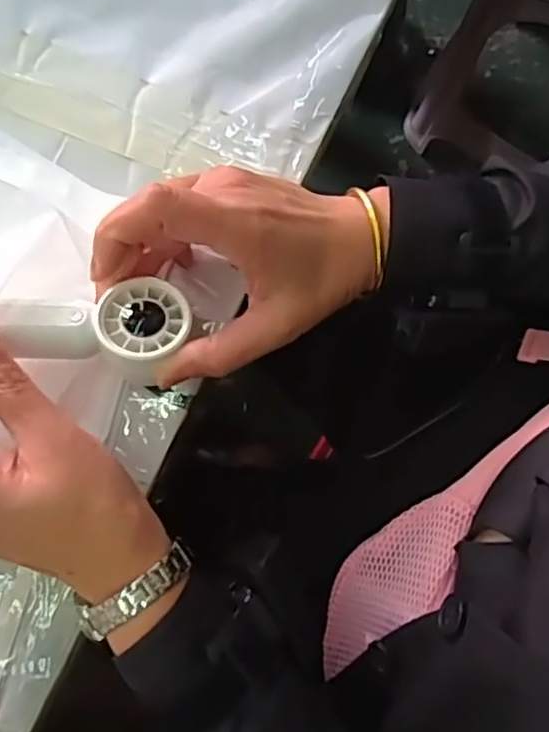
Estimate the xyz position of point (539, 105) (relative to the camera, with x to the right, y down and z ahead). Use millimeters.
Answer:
(443, -436, 1100)

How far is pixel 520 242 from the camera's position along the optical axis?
34.8cm

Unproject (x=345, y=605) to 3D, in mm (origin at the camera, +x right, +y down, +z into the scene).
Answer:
(43, 141, 409)

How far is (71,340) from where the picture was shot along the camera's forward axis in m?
0.33

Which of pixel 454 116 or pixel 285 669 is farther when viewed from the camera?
pixel 454 116

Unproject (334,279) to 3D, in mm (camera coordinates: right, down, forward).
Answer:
(31, -45, 341)

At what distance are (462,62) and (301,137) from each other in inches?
30.27

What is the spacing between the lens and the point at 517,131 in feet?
3.60

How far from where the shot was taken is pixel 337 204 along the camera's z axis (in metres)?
0.36

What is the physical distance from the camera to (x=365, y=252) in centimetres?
34.9

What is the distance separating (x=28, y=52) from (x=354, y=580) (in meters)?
0.37

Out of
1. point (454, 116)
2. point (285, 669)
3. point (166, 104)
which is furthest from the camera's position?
point (454, 116)

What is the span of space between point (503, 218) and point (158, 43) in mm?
228

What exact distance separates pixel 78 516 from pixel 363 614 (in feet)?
0.61

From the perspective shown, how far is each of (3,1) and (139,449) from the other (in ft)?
0.93

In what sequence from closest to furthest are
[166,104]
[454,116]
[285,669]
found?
[285,669] → [166,104] → [454,116]

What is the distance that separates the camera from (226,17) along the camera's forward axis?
1.318 ft

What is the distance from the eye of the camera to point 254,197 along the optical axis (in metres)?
0.31

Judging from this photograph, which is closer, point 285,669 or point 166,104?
point 285,669

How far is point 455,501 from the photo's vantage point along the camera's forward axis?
370 millimetres

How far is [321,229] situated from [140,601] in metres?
0.19

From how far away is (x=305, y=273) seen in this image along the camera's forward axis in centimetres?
32.9
